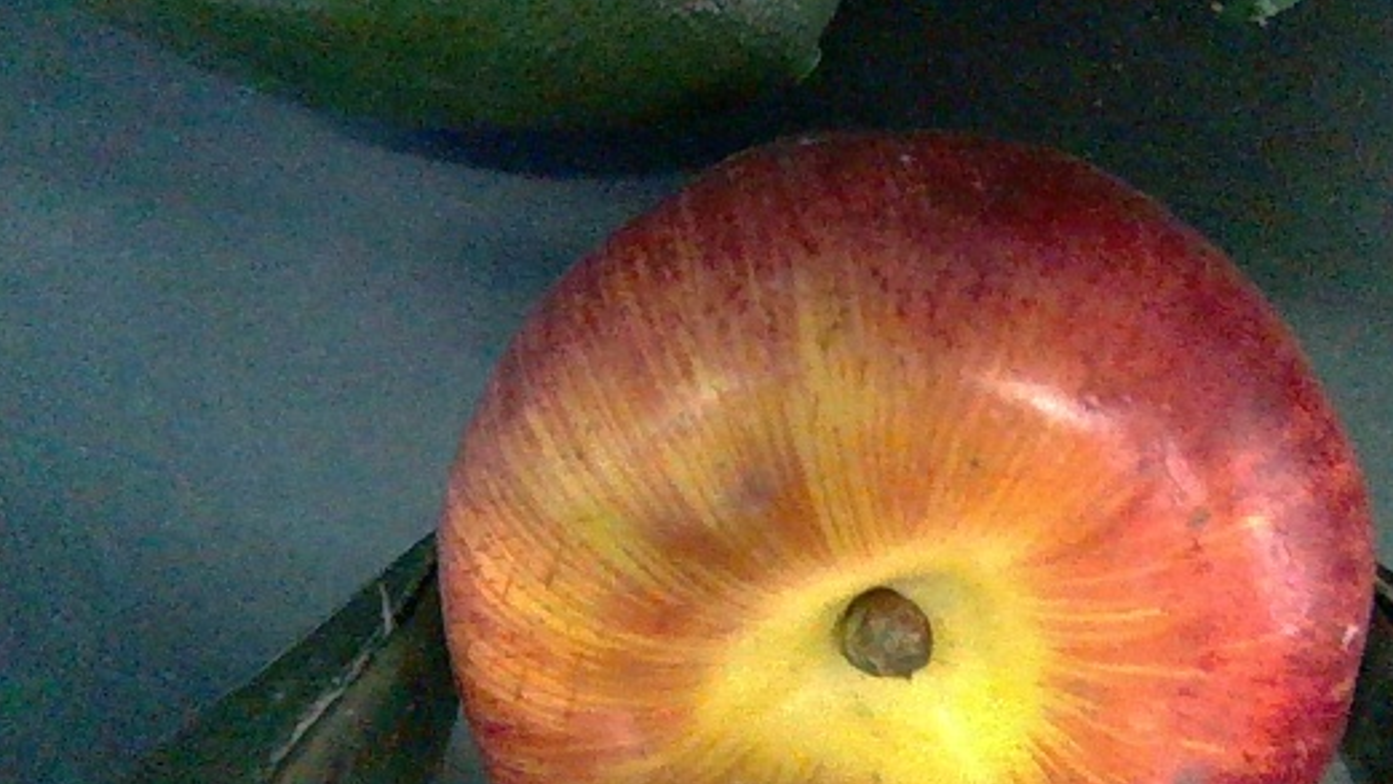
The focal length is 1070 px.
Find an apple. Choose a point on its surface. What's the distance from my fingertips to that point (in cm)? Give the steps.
Where the fingertips would meet: pixel (884, 575), depth ≈ 10.0 cm
Apple: pixel (894, 568), depth ≈ 7.4 cm
Forward = object depth - fingertip depth = 7.4 - 10.0 = -2.6 cm
Right of the fingertips ≈ -0.1 cm
Down from the fingertips ≈ -0.6 cm
Straight-line distance = √(forward² + right² + down²) = √((-2.6)² + (-0.1)² + (-0.6)²) = 2.7 cm
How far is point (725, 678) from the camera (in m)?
0.075
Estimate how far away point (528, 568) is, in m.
0.074
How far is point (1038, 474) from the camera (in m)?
0.070
